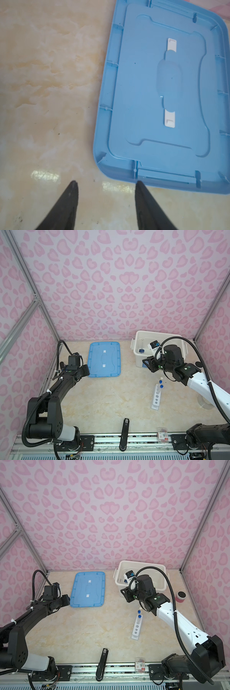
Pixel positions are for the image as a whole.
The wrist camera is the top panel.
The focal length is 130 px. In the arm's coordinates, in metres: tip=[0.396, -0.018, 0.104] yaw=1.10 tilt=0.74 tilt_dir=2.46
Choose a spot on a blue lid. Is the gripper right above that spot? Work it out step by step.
Blue lid: at (145, 89)
Going straight down, the gripper lands at: (91, 170)
Error right in the picture: about 0.089 m
Error up in the picture: about 0.120 m
Picture right, in the arm's axes = (cos(yaw), sin(yaw)) = (cos(1.10), sin(1.10)) = (0.454, 0.891)
Picture up, in the arm's axes = (-sin(yaw), cos(yaw)) = (-0.891, 0.454)
Move = error right * picture right + error up * picture up = 0.089 * (0.454, 0.891) + 0.120 * (-0.891, 0.454) = (-0.067, 0.134) m
Target = tip + move = (0.396, -0.018) + (-0.067, 0.134) = (0.329, 0.116) m
Distance to move = sqrt((-0.067)^2 + 0.134^2) = 0.150 m
Lined up (within 0.02 m)? 0.150 >= 0.02, so no
